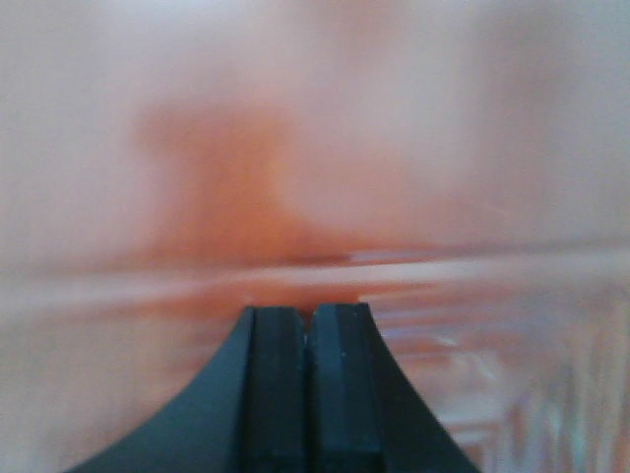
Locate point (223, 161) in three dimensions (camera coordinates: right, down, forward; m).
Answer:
(-0.026, -0.017, 0.155)

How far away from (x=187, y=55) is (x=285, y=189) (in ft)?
0.168

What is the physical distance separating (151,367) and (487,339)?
11.6 cm

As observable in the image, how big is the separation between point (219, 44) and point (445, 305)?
0.114 metres

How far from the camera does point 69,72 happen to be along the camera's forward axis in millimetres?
147

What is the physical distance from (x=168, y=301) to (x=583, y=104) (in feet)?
0.501

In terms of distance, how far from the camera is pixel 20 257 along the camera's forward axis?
15.3 cm

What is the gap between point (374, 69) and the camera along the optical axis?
155mm

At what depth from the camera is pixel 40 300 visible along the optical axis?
0.514 feet

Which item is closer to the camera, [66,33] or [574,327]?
[66,33]

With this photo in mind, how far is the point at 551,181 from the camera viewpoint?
0.542 ft

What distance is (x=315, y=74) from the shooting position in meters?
0.154

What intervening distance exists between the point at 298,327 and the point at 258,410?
0.082ft

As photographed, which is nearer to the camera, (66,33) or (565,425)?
(66,33)

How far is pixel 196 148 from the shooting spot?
6.03 inches

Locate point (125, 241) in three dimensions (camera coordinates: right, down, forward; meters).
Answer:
(-0.057, 0.009, 0.155)

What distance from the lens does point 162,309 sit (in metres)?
0.160

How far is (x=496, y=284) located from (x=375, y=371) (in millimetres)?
97

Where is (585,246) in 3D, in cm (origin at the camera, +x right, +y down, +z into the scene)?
(9.7, 1.1, 16.9)

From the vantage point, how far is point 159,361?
0.161 meters
